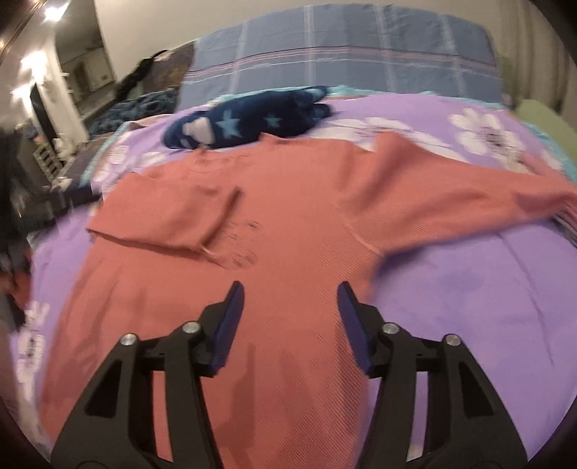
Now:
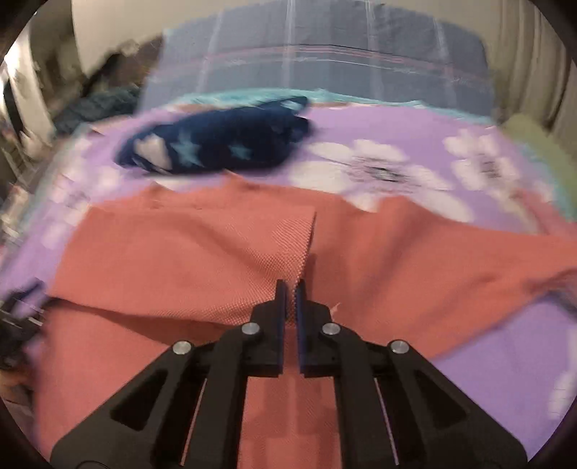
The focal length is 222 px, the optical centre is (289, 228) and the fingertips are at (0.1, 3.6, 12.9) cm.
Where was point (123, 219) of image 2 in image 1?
[169, 177]
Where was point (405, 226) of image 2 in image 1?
[398, 155]
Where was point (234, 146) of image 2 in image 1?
[268, 117]
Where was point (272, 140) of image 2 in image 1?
[298, 112]
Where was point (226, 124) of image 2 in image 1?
[260, 101]
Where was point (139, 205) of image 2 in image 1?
[187, 164]
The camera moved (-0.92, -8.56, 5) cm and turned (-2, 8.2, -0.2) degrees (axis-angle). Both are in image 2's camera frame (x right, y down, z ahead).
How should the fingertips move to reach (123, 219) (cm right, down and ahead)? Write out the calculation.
Match in image 1: (169, 177)
Lens distortion: too large to triangulate
Estimated depth ≈ 20.9 cm
Right of the camera ≈ -19.6 cm
Down from the camera ≈ -1.1 cm
From the fingertips = (right, down, depth) − fingertips = (-19.6, -1.1, 20.9) − (0.1, 3.6, 12.9) = (-19.7, -4.7, 8.0) cm
Between the fingers? no
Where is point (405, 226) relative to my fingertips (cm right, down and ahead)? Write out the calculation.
Match in image 1: (398, 155)
Lens distortion: too large to triangulate
Estimated depth ≈ 16.6 cm
Right of the camera ≈ 9.6 cm
Down from the camera ≈ -0.2 cm
From the fingertips = (right, down, depth) − fingertips = (9.6, -0.2, 16.6) − (0.1, 3.6, 12.9) = (9.5, -3.8, 3.7) cm
Between the fingers? no
